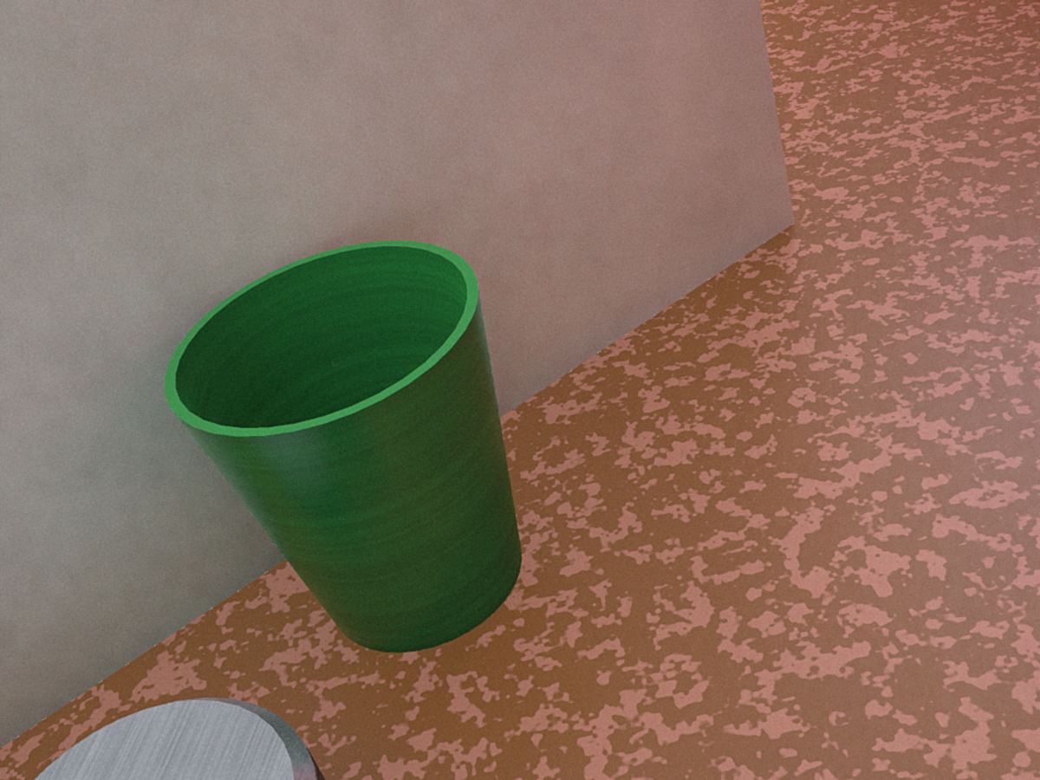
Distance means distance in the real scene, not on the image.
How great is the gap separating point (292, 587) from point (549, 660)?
0.311 ft

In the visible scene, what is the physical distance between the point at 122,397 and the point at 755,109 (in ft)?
0.793

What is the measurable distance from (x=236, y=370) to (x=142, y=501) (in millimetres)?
49

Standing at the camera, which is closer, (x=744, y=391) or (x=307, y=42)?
(x=307, y=42)

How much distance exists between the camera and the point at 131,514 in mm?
372

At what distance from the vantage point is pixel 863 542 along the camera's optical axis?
35.1 centimetres

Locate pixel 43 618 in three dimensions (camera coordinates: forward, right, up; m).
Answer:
(0.368, -0.137, -0.066)

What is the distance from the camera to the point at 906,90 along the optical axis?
0.552 m

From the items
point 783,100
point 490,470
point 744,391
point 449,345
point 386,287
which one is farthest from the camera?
point 783,100

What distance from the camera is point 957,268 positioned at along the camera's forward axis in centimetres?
44.0

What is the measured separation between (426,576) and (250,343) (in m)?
0.085

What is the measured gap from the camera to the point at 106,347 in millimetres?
349

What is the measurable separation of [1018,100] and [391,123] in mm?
284

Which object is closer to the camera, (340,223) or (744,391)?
(340,223)

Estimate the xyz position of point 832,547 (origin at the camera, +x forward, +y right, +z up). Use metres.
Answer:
(0.352, 0.086, -0.043)

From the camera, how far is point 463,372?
318 millimetres

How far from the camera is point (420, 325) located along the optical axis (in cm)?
37.1

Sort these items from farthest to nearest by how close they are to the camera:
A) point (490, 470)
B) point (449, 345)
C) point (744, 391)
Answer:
point (744, 391), point (490, 470), point (449, 345)

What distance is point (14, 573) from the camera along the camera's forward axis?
1.174 ft

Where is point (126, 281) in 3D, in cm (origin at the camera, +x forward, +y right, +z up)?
(34.6, -10.6, 2.9)

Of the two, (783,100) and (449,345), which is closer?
(449,345)

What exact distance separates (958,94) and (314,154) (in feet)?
0.995

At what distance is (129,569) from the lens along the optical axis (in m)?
0.378
